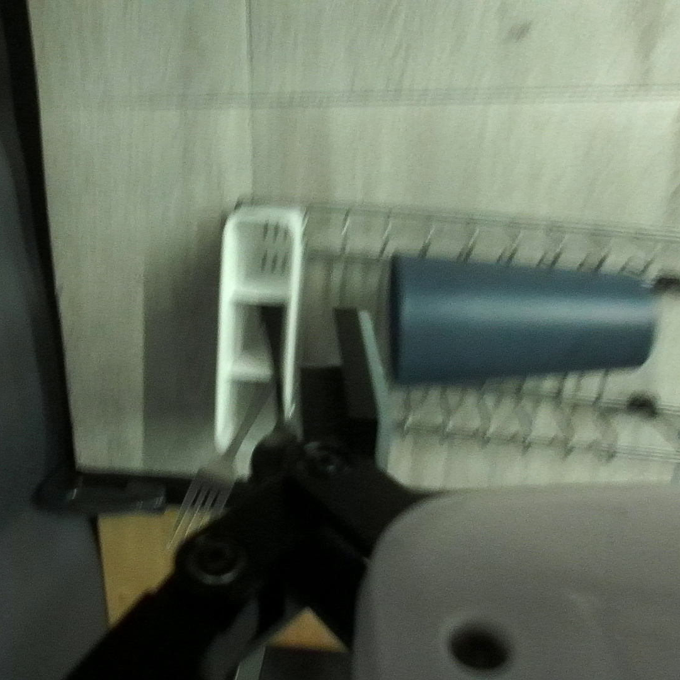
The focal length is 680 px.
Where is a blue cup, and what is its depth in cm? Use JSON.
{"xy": [493, 320], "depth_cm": 39.6}
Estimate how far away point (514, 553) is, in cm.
7.4
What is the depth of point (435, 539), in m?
0.076
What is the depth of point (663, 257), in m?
0.453
